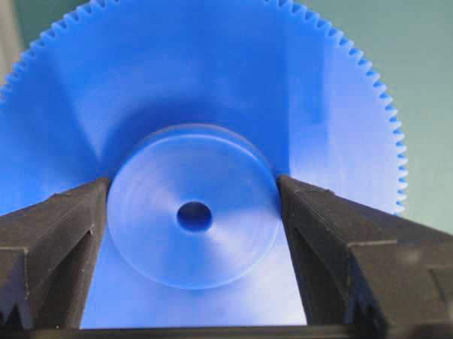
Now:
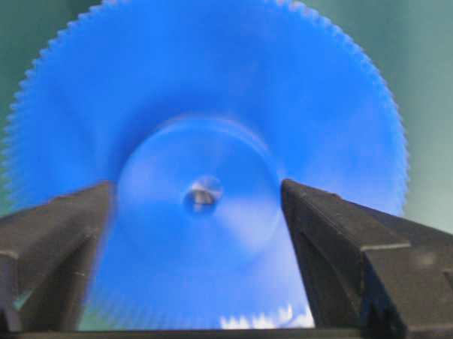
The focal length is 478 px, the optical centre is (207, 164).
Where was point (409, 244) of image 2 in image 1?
on the gripper
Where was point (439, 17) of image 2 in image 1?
out of view
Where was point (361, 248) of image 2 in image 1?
on the gripper
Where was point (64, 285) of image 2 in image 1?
on the gripper
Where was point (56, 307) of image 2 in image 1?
on the gripper
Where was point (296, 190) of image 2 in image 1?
on the gripper
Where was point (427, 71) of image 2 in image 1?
out of view
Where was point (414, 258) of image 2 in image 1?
on the gripper
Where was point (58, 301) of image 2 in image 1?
on the gripper
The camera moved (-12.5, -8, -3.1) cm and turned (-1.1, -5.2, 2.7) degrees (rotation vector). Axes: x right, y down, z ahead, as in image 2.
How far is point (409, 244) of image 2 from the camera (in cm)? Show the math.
Same point in image 1: it moves with the camera, so can't triangulate
Estimated depth: about 9.6 cm
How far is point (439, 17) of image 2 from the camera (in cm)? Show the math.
Same point in image 1: out of view, so can't triangulate
Estimated depth: about 23.4 cm
